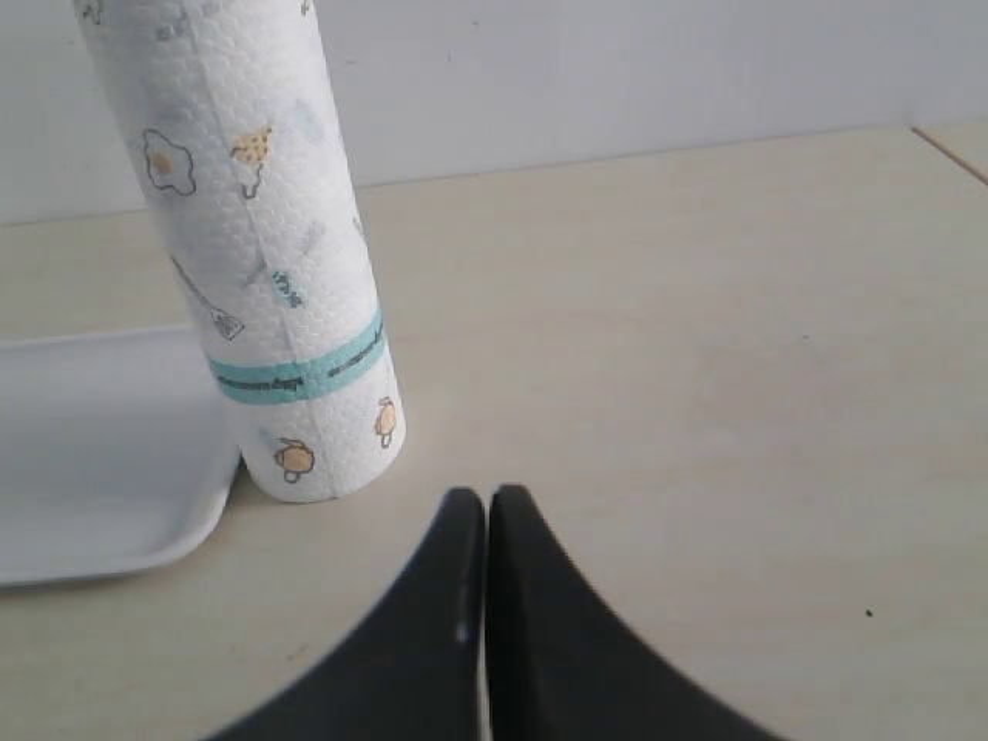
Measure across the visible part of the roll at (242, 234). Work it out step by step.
Real size ≈ 7.8 cm
Endpoints: (171, 262), (353, 193)
Apparent size = sqrt((353 - 171)^2 + (262 - 193)^2) = 195 px
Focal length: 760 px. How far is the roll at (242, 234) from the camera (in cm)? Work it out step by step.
Distance from the camera = focal length * real size / apparent size = 760 * 7.8 / 195 = 30.4 cm
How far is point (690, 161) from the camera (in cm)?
66.5
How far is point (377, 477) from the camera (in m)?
0.381
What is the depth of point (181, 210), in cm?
29.0
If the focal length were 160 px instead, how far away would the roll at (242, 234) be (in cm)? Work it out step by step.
Distance from the camera = focal length * real size / apparent size = 160 * 7.8 / 195 = 6.4 cm
